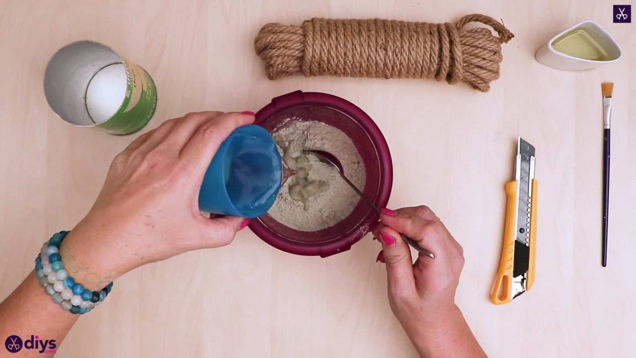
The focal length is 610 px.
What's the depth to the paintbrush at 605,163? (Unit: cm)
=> About 61.6 cm
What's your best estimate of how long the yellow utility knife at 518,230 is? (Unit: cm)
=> About 15.9 cm
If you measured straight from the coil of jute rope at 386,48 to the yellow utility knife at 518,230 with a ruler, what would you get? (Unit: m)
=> About 0.223 m
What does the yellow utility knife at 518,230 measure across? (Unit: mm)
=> About 32 mm
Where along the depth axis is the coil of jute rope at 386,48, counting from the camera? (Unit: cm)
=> About 58.4 cm
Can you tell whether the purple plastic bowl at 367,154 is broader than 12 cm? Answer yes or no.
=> Yes
